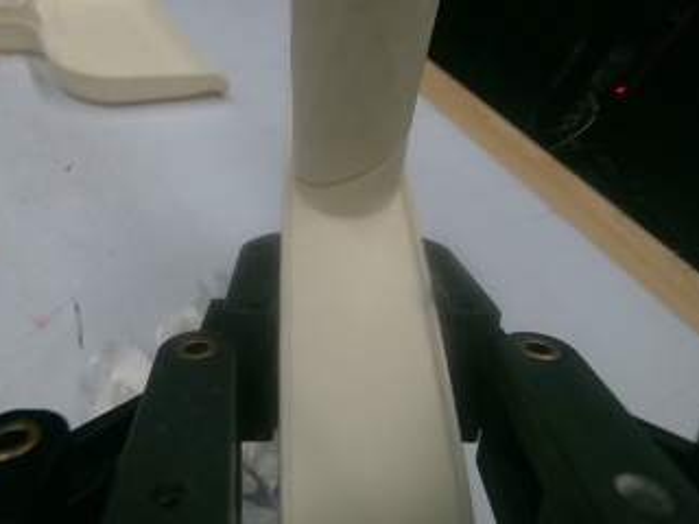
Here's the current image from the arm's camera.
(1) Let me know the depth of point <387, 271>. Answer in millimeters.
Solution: 90 millimeters.
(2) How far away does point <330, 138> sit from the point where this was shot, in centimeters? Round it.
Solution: 9 centimeters.
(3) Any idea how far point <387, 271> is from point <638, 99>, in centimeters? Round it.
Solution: 187 centimeters.
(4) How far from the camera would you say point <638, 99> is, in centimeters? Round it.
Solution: 162 centimeters.
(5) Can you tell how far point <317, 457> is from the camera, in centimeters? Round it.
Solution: 7 centimeters.
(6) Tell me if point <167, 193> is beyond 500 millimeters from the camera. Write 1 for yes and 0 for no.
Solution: 0
